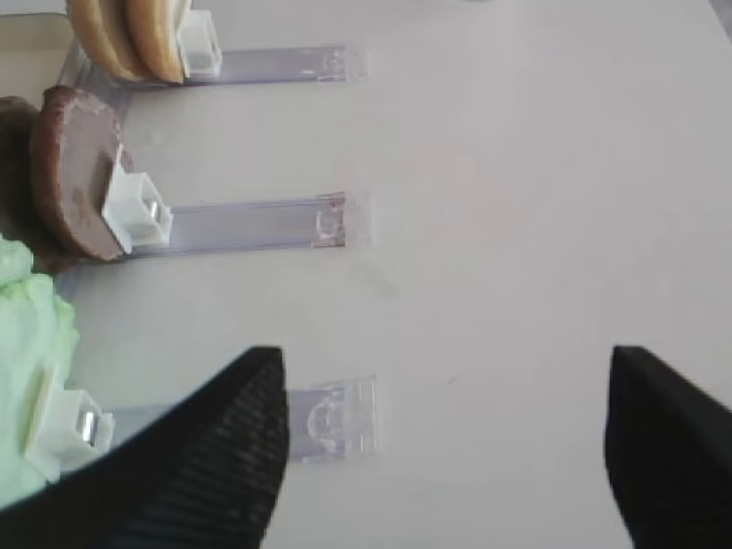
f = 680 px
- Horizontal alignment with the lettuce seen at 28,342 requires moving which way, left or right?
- left
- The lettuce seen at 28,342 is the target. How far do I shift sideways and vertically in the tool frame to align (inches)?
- left: 6.1 inches, then down: 2.2 inches
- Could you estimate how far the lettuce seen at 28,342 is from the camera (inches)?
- roughly 10.0 inches
